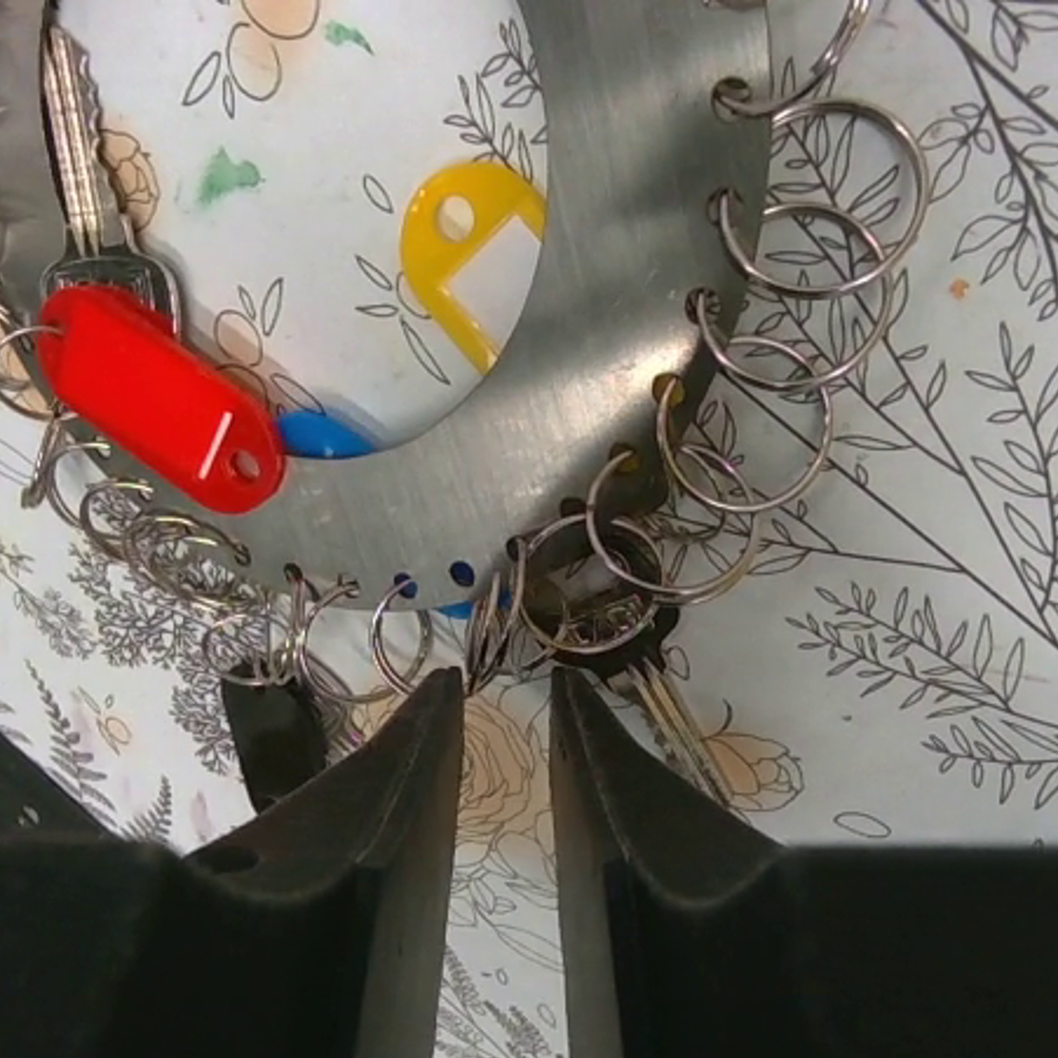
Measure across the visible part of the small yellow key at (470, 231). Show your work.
Physical size: about 2.4 cm
Opposite edges: (434, 321), (498, 162)
Size in pixels = sqrt((498 - 434)^2 + (321 - 162)^2) = 171 px
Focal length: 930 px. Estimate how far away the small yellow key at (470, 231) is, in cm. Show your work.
Depth = focal length * physical size / size in pixels = 930 * 2.4 / 171 = 13.1 cm
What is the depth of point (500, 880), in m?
0.188
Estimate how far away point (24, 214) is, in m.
0.154
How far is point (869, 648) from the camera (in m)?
0.133
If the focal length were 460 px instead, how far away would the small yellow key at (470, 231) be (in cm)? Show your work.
Depth = focal length * physical size / size in pixels = 460 * 2.4 / 171 = 6.5 cm
